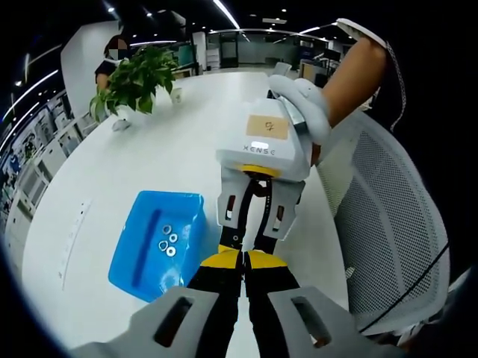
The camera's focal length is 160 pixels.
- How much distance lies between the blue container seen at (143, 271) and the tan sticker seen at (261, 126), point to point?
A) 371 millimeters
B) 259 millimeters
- B
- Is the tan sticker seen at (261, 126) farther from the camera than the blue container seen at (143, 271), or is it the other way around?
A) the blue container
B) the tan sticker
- A
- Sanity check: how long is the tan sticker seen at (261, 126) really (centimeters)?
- 2.5 centimeters.
